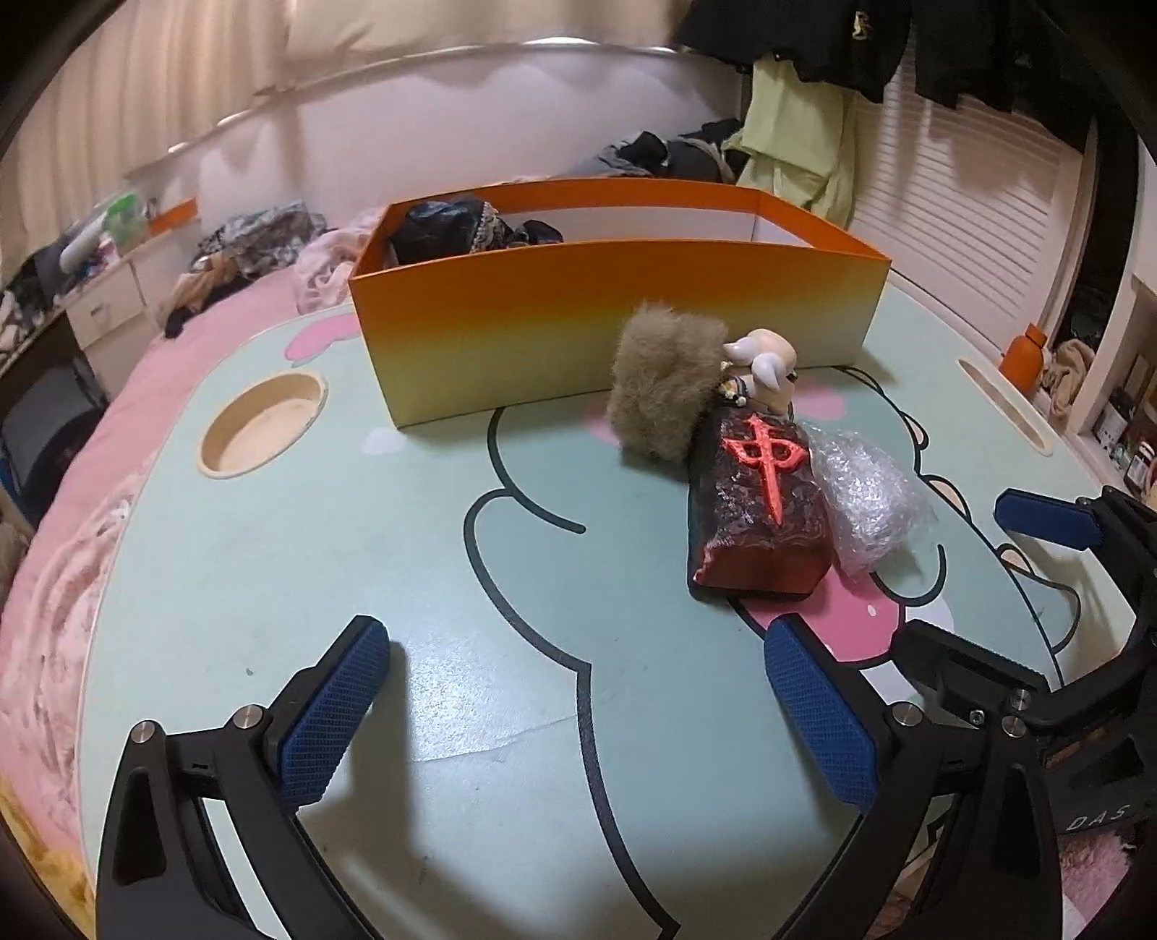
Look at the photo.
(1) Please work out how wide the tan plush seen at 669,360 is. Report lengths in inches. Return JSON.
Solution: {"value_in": 1.2}
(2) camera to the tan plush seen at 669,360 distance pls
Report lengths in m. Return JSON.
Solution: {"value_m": 0.123}
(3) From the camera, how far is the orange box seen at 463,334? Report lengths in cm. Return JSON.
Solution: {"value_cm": 14.0}
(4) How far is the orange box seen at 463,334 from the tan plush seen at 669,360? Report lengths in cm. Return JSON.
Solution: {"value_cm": 6.9}
